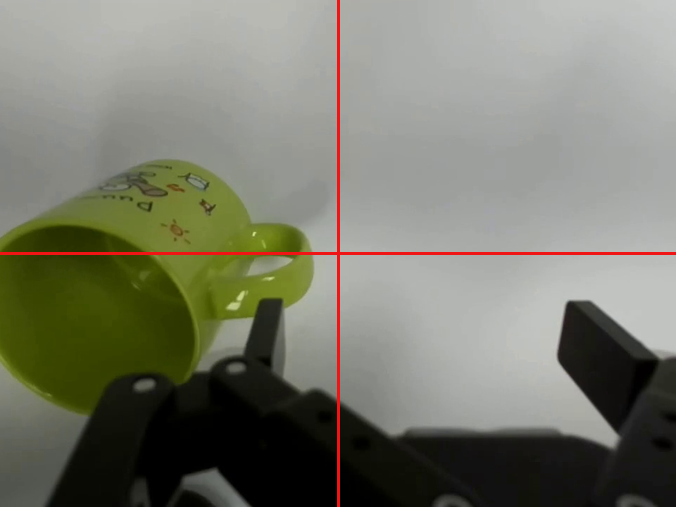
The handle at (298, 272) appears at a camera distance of 208mm.
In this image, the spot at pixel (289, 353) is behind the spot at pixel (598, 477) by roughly 228mm.
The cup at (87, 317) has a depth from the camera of 246mm.
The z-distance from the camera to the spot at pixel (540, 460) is 90mm.
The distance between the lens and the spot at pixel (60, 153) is 262mm.
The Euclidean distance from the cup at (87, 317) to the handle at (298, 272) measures 114mm.
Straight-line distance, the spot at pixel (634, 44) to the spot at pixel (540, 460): 211mm.
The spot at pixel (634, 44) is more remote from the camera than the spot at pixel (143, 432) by 137mm.
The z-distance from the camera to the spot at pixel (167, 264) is 182mm.
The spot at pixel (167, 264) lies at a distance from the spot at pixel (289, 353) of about 138mm.
